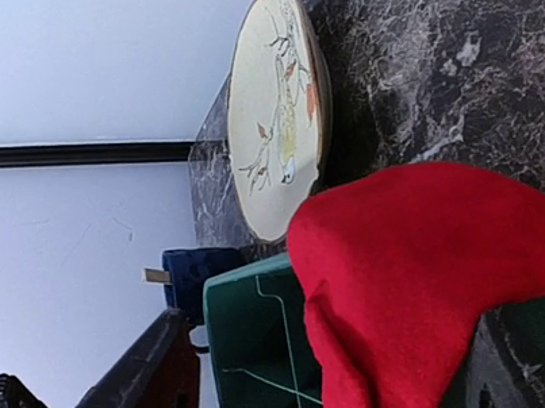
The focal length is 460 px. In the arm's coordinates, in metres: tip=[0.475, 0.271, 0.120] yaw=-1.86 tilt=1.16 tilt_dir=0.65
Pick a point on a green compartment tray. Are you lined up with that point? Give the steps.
Green compartment tray: at (284, 404)
Spot straight below the gripper: (443, 316)
Error right in the image ~ -0.203 m
Error up in the image ~ -0.137 m
Image right, in the arm's axes = (cos(yaw), sin(yaw)) = (cos(-1.86), sin(-1.86)) = (-0.285, -0.958)
Image up, in the arm's axes = (-sin(yaw), cos(yaw)) = (0.958, -0.285)
Move = error right * image right + error up * image up = -0.203 * (-0.285, -0.958) + (-0.137) * (0.958, -0.285) = (-0.073, 0.234) m
New position = tip + move = (0.475, 0.271) + (-0.073, 0.234) = (0.402, 0.505) m
Length of the move = sqrt((-0.073)**2 + 0.234**2) = 0.245 m
Lined up (within 0.02 m)? 0.245 >= 0.02, so no
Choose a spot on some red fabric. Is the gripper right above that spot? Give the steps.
Red fabric: at (407, 251)
Spot straight below the gripper: (443, 316)
Error right in the image ~ -0.018 m
Error up in the image ~ 0.010 m
Image right, in the arm's axes = (cos(yaw), sin(yaw)) = (cos(-1.86), sin(-1.86)) = (-0.285, -0.958)
Image up, in the arm's axes = (-sin(yaw), cos(yaw)) = (0.958, -0.285)
Move = error right * image right + error up * image up = -0.018 * (-0.285, -0.958) + 0.010 * (0.958, -0.285) = (0.015, 0.014) m
New position = tip + move = (0.475, 0.271) + (0.015, 0.014) = (0.490, 0.285) m
Length of the move = sqrt(0.015**2 + 0.014**2) = 0.021 m
Lined up (within 0.02 m)? 0.021 >= 0.02, so no
